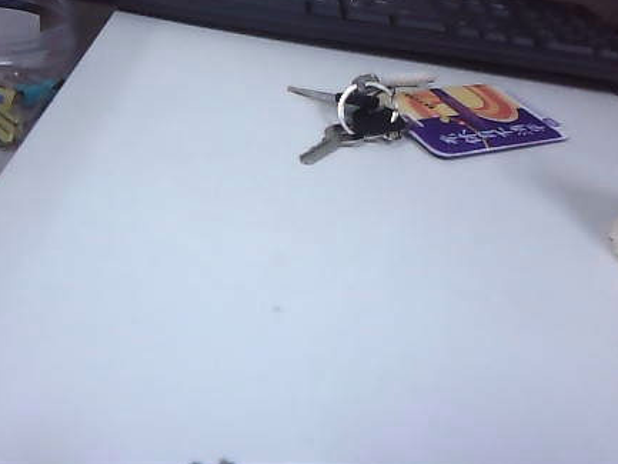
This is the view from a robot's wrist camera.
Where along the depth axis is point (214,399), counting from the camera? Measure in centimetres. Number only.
20.4

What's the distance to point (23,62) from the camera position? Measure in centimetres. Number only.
36.6

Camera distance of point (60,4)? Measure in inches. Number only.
16.0

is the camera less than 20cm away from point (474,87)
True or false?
False

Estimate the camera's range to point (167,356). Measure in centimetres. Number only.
21.4

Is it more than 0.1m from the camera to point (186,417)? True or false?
True

